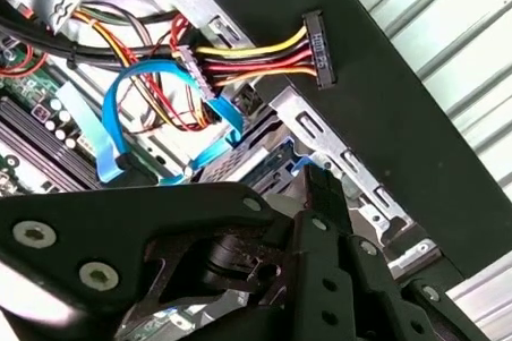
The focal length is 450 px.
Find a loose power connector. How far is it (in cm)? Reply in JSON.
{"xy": [314, 49], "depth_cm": 14.4}
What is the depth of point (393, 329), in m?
0.09
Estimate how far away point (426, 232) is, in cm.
19.7
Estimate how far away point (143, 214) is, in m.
0.09
